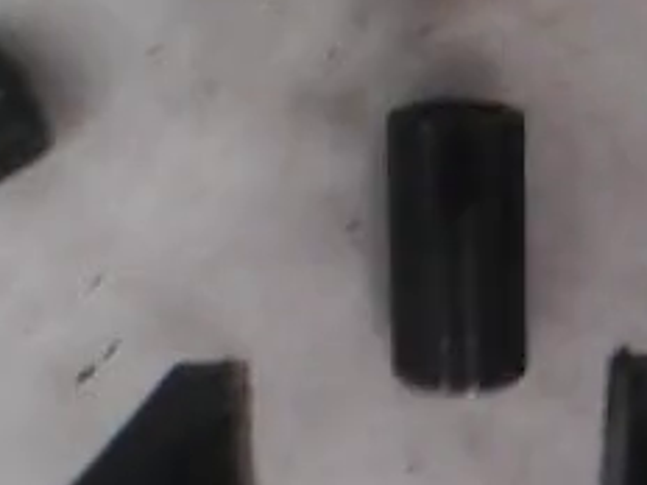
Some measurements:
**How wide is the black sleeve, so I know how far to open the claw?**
Approximately 1.7 centimetres.

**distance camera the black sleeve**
Approximately 17.1 centimetres.

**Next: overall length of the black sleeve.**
Approximately 3.7 centimetres.

